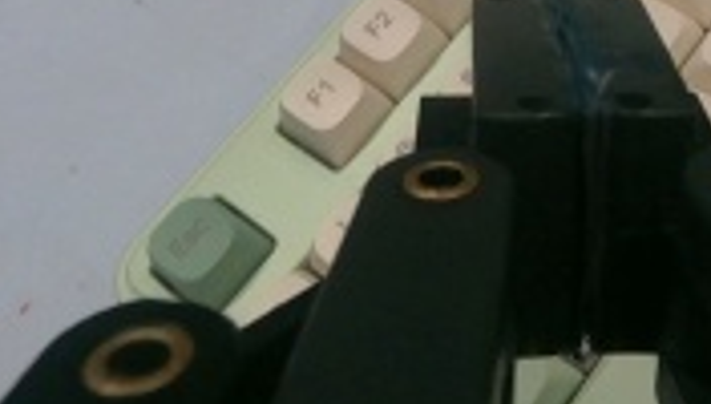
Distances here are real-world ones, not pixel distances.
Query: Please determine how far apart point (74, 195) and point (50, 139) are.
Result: About 2.5 cm.
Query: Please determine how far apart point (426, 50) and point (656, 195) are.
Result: About 10.4 cm.
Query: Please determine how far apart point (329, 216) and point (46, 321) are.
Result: About 9.6 cm.
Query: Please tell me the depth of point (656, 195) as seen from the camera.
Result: Close to 8.4 cm.
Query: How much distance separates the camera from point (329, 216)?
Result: Estimated at 17.1 cm.
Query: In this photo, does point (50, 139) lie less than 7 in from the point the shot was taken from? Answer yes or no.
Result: No.
